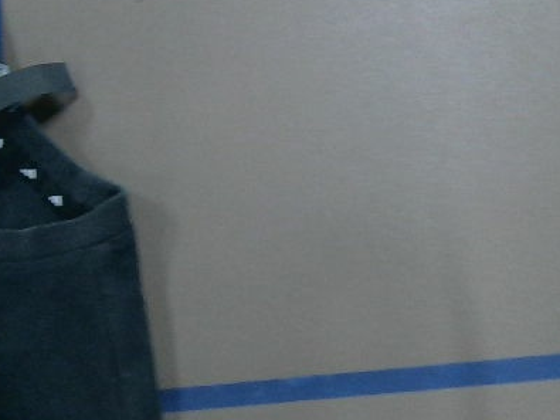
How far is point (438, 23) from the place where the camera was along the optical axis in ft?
0.991

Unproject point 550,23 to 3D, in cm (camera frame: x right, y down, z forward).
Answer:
(12.0, -8.2, 29.8)

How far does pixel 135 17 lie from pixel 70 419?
186 millimetres

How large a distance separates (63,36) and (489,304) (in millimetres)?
232

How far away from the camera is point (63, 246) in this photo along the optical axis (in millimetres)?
283

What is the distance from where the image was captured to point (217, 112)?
0.301 m

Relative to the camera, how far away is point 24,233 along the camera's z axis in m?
0.289

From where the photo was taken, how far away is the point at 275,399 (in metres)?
0.271

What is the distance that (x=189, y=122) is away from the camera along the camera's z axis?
30.1cm

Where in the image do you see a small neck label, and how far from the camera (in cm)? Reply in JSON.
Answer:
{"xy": [16, 91], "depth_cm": 29.7}

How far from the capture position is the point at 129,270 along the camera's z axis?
11.00 inches

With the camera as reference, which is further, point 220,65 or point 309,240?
point 220,65

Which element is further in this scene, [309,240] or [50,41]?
[50,41]

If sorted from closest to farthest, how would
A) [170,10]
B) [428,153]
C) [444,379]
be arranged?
[444,379] < [428,153] < [170,10]

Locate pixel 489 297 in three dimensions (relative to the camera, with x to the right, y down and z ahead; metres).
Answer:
(0.087, 0.036, 0.274)

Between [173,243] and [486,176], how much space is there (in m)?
0.139

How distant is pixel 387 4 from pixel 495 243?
119 millimetres

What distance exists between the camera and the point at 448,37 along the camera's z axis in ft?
0.985
